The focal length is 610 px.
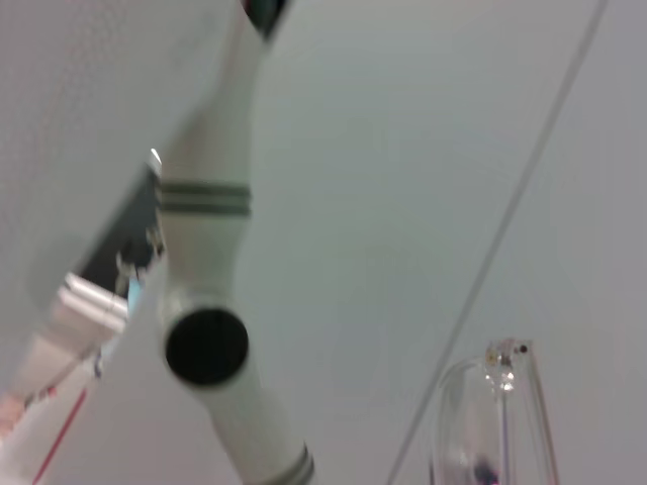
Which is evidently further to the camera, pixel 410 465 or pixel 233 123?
pixel 410 465

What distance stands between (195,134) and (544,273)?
52.5cm

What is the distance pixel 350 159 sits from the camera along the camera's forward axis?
75.9cm

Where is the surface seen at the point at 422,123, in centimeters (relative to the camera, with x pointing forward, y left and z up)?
(76.9, -11.5, 15.2)

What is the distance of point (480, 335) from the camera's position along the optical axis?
29.55 inches

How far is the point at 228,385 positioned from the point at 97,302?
3.284 m

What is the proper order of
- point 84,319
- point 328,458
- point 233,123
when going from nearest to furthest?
point 233,123, point 328,458, point 84,319

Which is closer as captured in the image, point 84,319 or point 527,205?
point 527,205

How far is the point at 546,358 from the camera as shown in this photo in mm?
752

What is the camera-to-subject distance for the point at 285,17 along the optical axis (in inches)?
30.36

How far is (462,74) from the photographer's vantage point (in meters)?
0.778

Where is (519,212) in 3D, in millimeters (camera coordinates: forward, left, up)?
(767, -235, 40)

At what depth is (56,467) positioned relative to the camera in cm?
72.4

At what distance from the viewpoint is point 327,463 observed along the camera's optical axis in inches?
28.55

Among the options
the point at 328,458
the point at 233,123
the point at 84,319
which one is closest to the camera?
the point at 233,123

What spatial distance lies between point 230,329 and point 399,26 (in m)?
0.530

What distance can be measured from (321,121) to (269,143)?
71 mm

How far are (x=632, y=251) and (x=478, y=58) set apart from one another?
30.8cm

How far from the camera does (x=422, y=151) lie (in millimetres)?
766

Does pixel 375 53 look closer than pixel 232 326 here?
No

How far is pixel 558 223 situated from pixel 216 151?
1.704 feet

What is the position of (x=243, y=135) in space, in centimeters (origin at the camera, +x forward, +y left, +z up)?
(40.5, 5.8, 7.2)

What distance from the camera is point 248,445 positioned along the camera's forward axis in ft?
1.397
